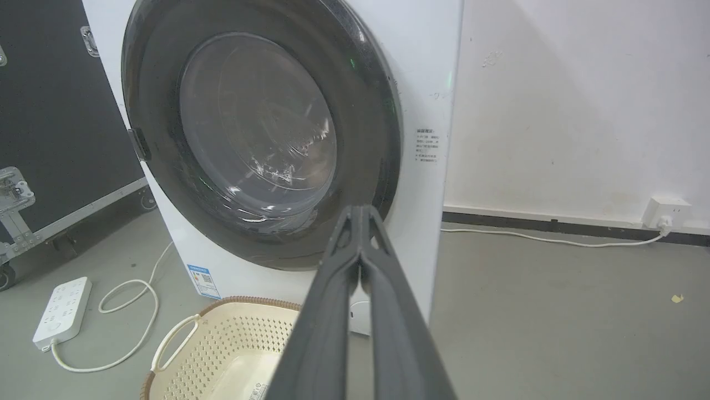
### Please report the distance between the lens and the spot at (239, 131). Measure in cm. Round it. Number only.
50

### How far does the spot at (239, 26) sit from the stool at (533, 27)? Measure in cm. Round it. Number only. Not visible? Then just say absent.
absent

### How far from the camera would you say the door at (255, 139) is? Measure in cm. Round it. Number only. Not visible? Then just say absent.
50

